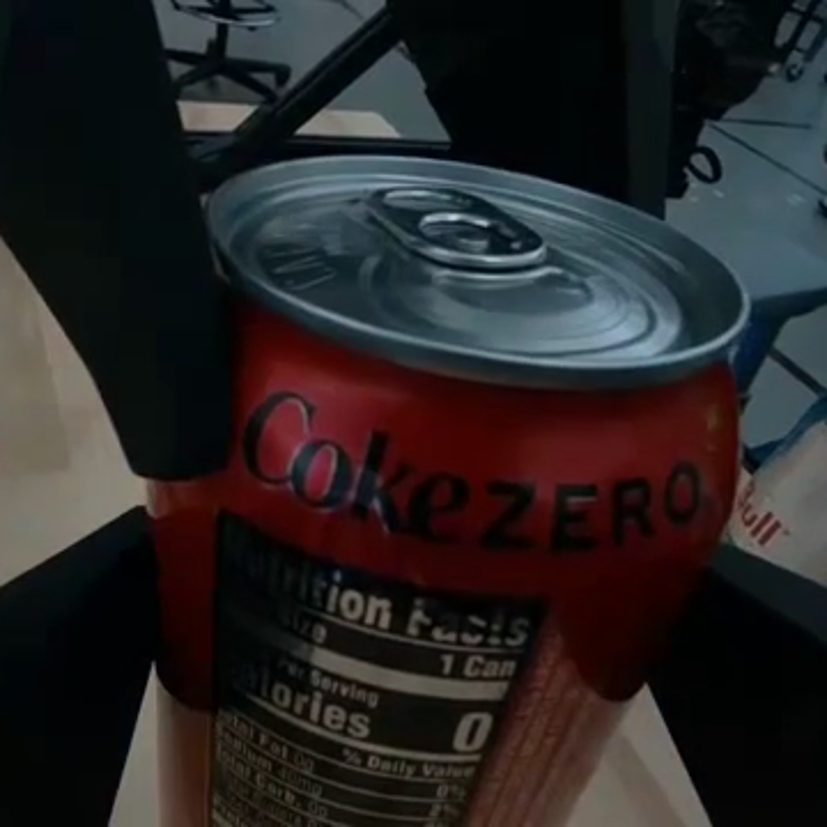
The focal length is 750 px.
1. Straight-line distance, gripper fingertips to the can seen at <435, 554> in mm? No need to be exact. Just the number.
45
